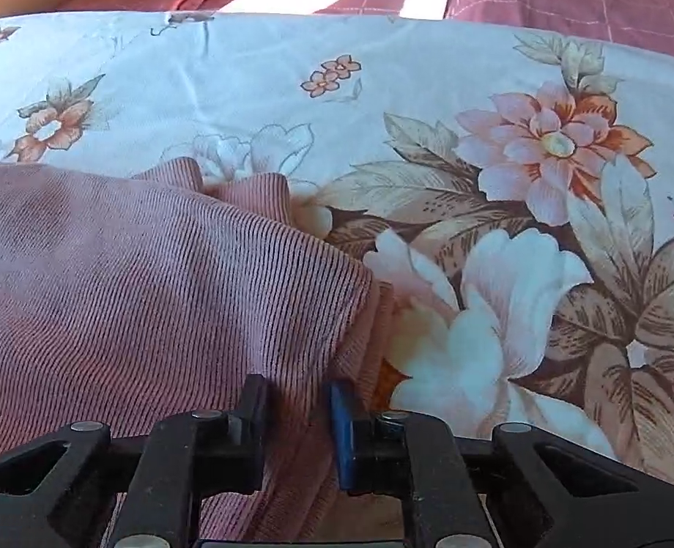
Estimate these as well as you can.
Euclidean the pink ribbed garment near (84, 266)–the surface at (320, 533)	4.2 in
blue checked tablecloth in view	no
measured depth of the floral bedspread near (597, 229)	7.7 in
